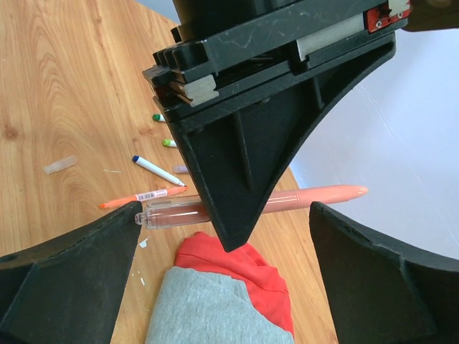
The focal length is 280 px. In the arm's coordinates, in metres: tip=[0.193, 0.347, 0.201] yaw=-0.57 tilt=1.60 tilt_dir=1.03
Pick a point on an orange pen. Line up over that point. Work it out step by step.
Orange pen: at (163, 193)
Where the gripper would land: (215, 206)
Gap right in the image ~ 0.064 m, ignoring height (the point only appears left of the landing spot because of the viewpoint)
Gap up in the image ~ 0.138 m
Image right, in the arm's axes = (cos(yaw), sin(yaw)) = (cos(-0.57), sin(-0.57)) = (0.842, -0.540)
Image up, in the arm's axes = (-sin(yaw), cos(yaw)) = (0.540, 0.842)
Move = gap right * image right + gap up * image up = 0.064 * (0.842, -0.540) + 0.138 * (0.540, 0.842) = (0.128, 0.082) m
Target = tip + move = (0.193, 0.347) + (0.128, 0.082) = (0.321, 0.429) m
Distance to move = sqrt(0.128**2 + 0.082**2) = 0.152 m
Lined up before moving (within 0.02 m)? 0.152 >= 0.02, so no
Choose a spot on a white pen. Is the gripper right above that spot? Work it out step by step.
White pen: at (139, 160)
Where the gripper would land: (215, 206)
Gap right in the image ~ 0.020 m, ignoring height (the point only appears left of the landing spot because of the viewpoint)
Gap up in the image ~ 0.166 m
Image right, in the arm's axes = (cos(yaw), sin(yaw)) = (cos(-0.57), sin(-0.57)) = (0.842, -0.540)
Image up, in the arm's axes = (-sin(yaw), cos(yaw)) = (0.540, 0.842)
Move = gap right * image right + gap up * image up = 0.020 * (0.842, -0.540) + 0.166 * (0.540, 0.842) = (0.106, 0.129) m
Target = tip + move = (0.193, 0.347) + (0.106, 0.129) = (0.299, 0.476) m
Distance to move = sqrt(0.106**2 + 0.129**2) = 0.167 m
Lined up (within 0.02 m)? 0.167 >= 0.02, so no
